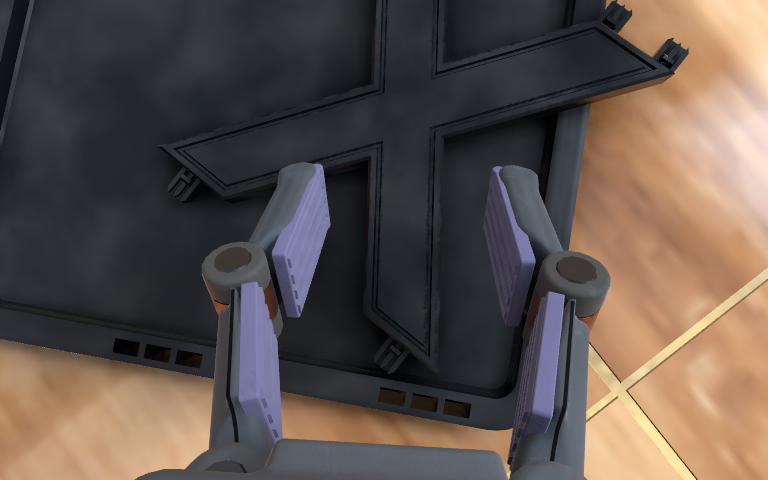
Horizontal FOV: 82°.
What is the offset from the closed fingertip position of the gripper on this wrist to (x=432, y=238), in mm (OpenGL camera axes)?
(12, -6, -31)

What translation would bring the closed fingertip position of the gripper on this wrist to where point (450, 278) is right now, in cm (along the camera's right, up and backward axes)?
(2.1, -2.2, -4.5)

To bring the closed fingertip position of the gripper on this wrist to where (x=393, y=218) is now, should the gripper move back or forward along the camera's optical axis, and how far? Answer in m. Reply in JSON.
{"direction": "forward", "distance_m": 0.032}

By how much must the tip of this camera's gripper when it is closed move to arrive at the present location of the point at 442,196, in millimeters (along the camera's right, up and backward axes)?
(18, 12, -47)

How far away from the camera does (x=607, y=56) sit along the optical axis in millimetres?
167

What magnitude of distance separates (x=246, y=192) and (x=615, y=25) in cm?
15.6

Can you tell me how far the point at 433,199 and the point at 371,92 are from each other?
0.049 meters

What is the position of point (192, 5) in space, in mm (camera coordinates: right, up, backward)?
(-83, 101, -191)

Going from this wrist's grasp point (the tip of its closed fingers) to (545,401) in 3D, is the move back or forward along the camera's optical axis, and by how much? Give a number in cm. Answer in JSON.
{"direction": "back", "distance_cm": 6.1}

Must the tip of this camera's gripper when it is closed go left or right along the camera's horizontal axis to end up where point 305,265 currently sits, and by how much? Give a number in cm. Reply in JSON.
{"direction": "left", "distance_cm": 2.8}

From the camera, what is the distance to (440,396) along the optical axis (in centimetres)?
17.1

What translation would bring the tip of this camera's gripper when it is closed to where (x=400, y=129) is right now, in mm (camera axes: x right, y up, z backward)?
(0, 36, -34)

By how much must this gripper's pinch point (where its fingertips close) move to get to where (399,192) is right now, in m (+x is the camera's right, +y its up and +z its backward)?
(-0.001, 0.012, -0.033)

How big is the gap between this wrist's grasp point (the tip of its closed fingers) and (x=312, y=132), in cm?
6.2

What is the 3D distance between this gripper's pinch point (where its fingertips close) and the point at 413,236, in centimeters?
3.2

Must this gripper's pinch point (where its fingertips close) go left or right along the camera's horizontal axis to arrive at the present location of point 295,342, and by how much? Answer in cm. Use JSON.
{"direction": "left", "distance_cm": 4.3}

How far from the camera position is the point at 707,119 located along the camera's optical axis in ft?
0.633

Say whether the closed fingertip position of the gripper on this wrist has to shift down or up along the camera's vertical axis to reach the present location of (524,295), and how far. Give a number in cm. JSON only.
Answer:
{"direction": "down", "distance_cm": 2.0}

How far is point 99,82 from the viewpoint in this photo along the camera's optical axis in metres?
0.189

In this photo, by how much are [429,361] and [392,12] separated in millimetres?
136
